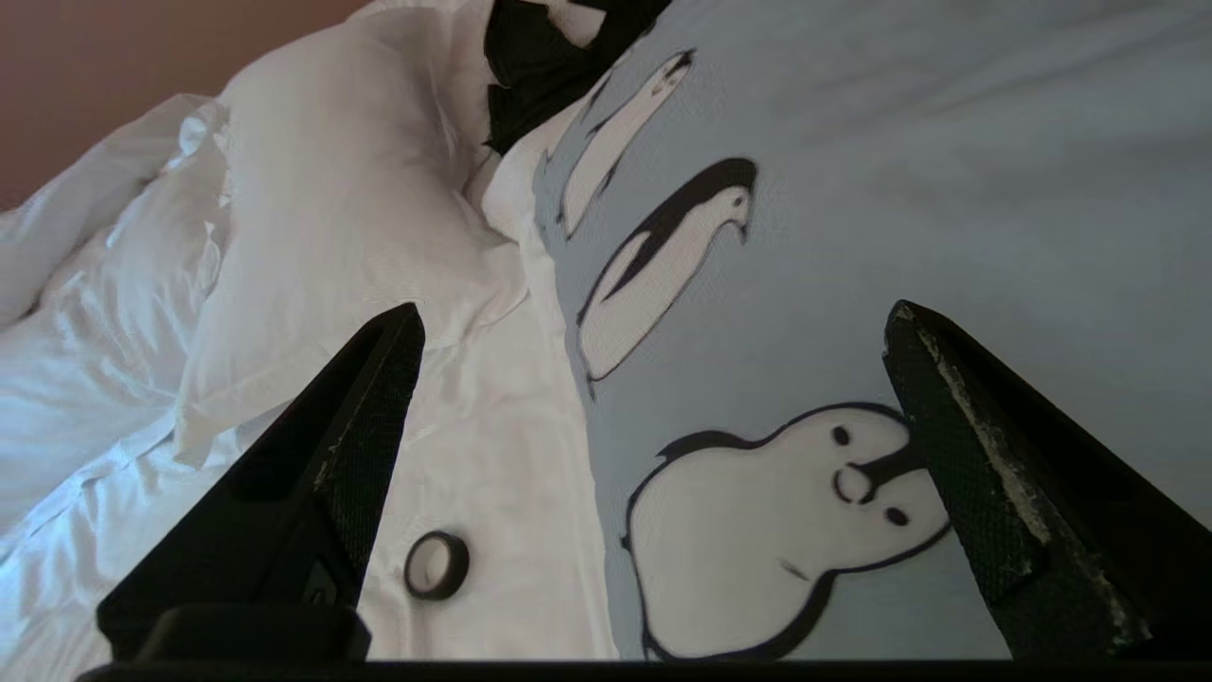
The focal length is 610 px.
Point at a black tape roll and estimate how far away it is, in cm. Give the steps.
Pixel: (436, 565)
Edge pixels: (426, 598), (447, 534)
Span in the image = sqrt((447 - 426)^2 + (598 - 534)^2) = 67 px
Physical span ≈ 5.1 cm
Depth = focal length * physical span / span in the image = 610 * 5.1 / 67 = 46.4 cm
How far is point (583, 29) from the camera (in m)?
0.84
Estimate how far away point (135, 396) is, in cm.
85.1
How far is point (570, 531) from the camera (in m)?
0.46
